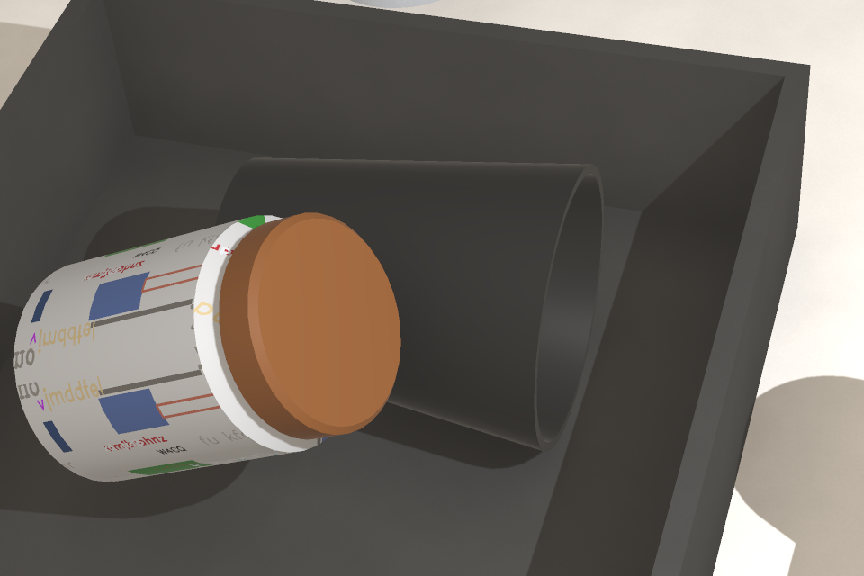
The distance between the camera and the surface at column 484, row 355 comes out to 24.4 inches.
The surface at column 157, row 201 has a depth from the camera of 30.3 inches.
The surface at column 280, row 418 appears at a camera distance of 22.4 inches.
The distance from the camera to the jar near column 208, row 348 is 22.4 inches.
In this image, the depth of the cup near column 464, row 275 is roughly 24.4 inches.
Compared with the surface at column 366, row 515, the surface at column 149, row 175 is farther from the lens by 4.7 inches.
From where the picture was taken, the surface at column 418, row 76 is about 28.8 inches away.
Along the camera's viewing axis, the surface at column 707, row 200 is 28.9 inches out.
